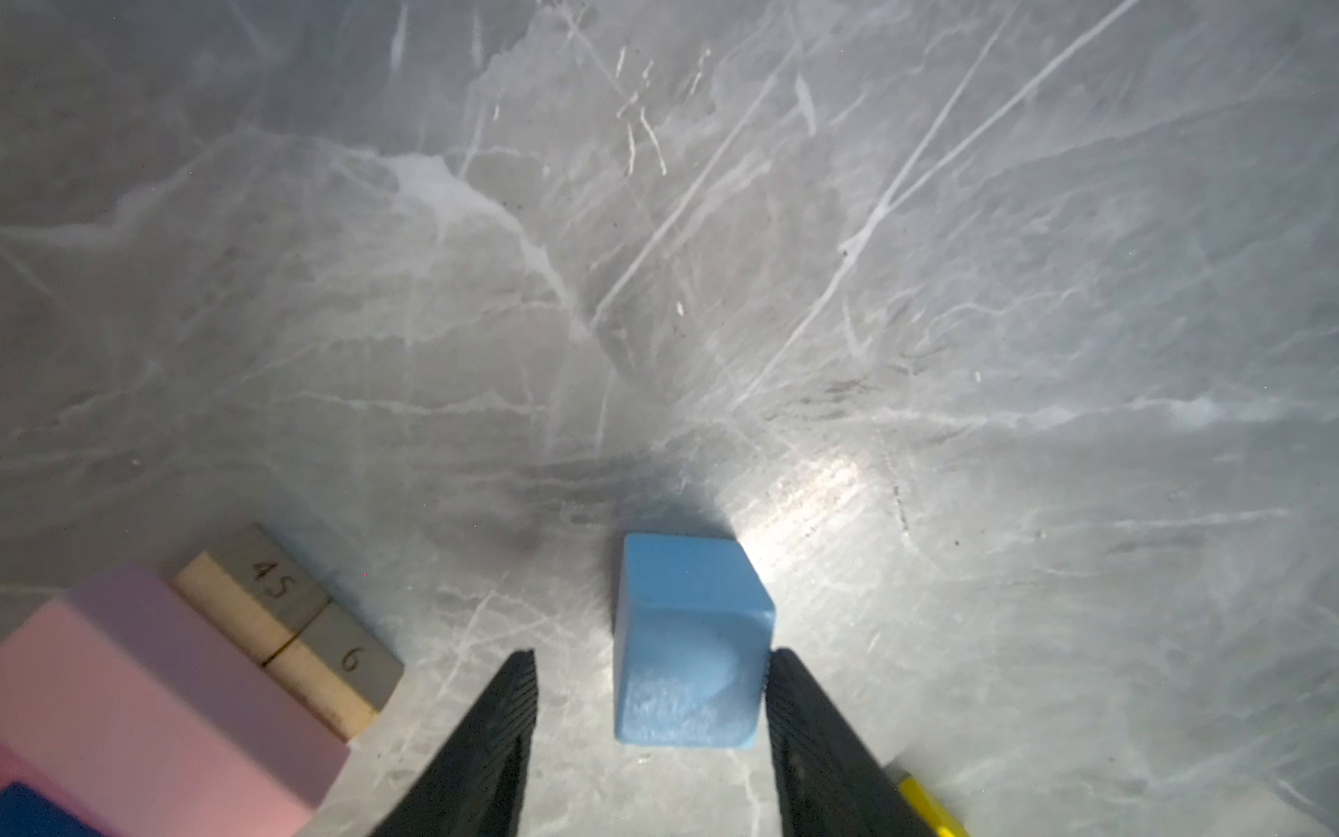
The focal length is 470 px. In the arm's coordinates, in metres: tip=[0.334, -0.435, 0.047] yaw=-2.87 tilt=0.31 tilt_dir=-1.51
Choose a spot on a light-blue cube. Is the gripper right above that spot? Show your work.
Light-blue cube: at (689, 646)
Spot straight below the gripper: (648, 681)
Gap right in the image ≈ 0.007 m
Gap up in the image ≈ 0.008 m
Image right, in the arm's axes = (cos(yaw), sin(yaw)) = (cos(-2.87), sin(-2.87)) = (-0.963, -0.268)
Image up, in the arm's axes = (-sin(yaw), cos(yaw)) = (0.268, -0.963)
Move = gap right × image right + gap up × image up = 0.007 × (-0.963, -0.268) + 0.008 × (0.268, -0.963) = (-0.005, -0.010) m
Target = tip + move = (0.334, -0.435) + (-0.005, -0.010) = (0.329, -0.445) m
Length of the move = √((-0.005)² + (-0.010)²) = 0.011 m
Lined up (within 0.02 m)? 0.011 < 0.02, so yes
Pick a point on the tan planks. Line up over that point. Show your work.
Tan planks: at (290, 630)
Spot straight below the gripper: (648, 681)
Gap right in the image ≈ -0.077 m
Gap up in the image ≈ 0.006 m
Image right, in the arm's axes = (cos(yaw), sin(yaw)) = (cos(-2.87), sin(-2.87)) = (-0.963, -0.268)
Image up, in the arm's axes = (-sin(yaw), cos(yaw)) = (0.268, -0.963)
Move = gap right × image right + gap up × image up = -0.077 × (-0.963, -0.268) + 0.006 × (0.268, -0.963) = (0.076, 0.015) m
Target = tip + move = (0.334, -0.435) + (0.076, 0.015) = (0.410, -0.420) m
Length of the move = √(0.076² + 0.015²) = 0.077 m
Lined up before the move (within 0.02 m)? 0.077 ≥ 0.02, so no
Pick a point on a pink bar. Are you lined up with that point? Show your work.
Pink bar: at (138, 696)
Spot straight below the gripper: (648, 681)
Gap right in the image ≈ -0.094 m
Gap up in the image ≈ 0.003 m
Image right, in the arm's axes = (cos(yaw), sin(yaw)) = (cos(-2.87), sin(-2.87)) = (-0.963, -0.268)
Image up, in the arm's axes = (-sin(yaw), cos(yaw)) = (0.268, -0.963)
Move = gap right × image right + gap up × image up = -0.094 × (-0.963, -0.268) + 0.003 × (0.268, -0.963) = (0.091, 0.022) m
Target = tip + move = (0.334, -0.435) + (0.091, 0.022) = (0.425, -0.413) m
Length of the move = √(0.091² + 0.022²) = 0.094 m
Lined up (within 0.02 m)? 0.094 ≥ 0.02, so no
